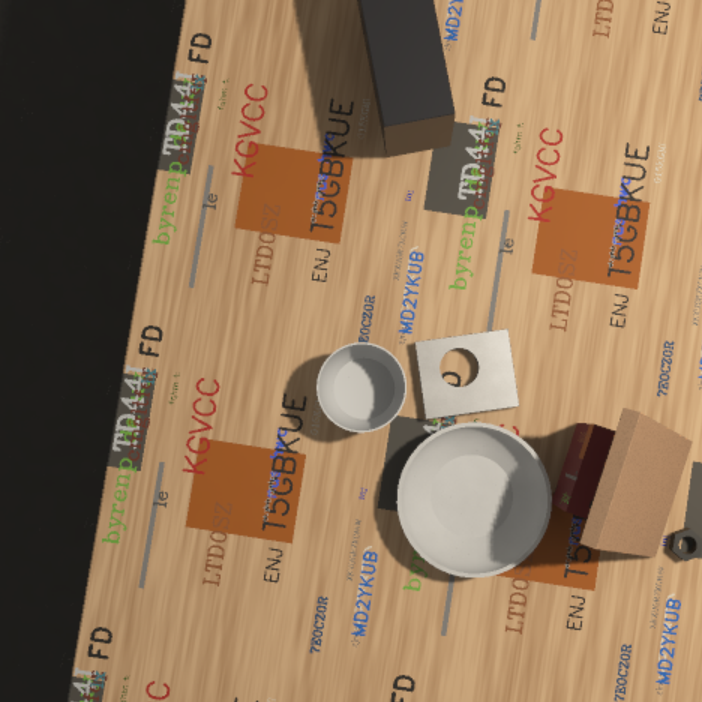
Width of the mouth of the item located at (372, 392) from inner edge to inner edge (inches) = 2.9
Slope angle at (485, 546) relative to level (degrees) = 37
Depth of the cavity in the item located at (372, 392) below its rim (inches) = 2.0
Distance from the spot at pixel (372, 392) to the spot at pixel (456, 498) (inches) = 4.9
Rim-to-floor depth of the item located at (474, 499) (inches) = 1.4
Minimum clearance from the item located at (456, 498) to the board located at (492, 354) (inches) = 0.6
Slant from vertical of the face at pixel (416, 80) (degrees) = 90
